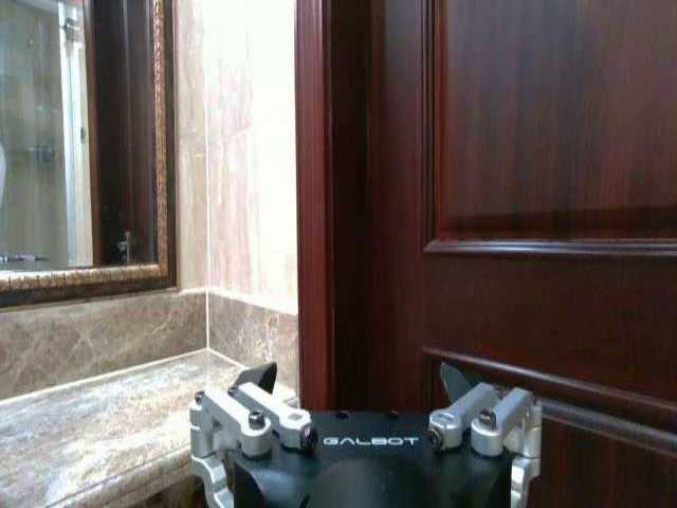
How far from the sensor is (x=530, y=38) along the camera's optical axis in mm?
476

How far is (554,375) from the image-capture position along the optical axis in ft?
1.530

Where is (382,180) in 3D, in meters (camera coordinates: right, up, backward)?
(0.072, 0.105, -0.645)

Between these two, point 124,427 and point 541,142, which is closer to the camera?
point 541,142

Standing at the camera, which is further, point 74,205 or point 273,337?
point 74,205

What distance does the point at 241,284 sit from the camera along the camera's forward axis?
801mm

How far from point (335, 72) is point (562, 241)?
0.404 meters

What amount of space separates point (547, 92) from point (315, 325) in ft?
1.437

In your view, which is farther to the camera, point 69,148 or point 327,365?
point 69,148

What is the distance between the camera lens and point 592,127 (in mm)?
432

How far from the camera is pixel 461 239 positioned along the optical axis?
55.1 centimetres

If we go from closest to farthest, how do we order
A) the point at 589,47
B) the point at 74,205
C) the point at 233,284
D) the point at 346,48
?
the point at 589,47, the point at 346,48, the point at 233,284, the point at 74,205

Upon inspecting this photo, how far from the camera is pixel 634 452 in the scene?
0.414 meters

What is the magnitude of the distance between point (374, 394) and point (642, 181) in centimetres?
47.2

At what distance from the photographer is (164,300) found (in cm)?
81.9

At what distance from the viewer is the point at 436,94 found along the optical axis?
571 mm

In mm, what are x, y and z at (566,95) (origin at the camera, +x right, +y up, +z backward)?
(289, 156, -449)

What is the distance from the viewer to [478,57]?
20.62 inches

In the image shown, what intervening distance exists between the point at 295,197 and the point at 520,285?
384 mm

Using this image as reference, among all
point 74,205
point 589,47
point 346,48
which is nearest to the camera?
point 589,47

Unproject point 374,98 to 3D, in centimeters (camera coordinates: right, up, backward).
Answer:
(5.9, 22.1, -65.1)

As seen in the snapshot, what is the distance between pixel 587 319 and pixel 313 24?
531mm

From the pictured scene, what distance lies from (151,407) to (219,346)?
9.78 inches
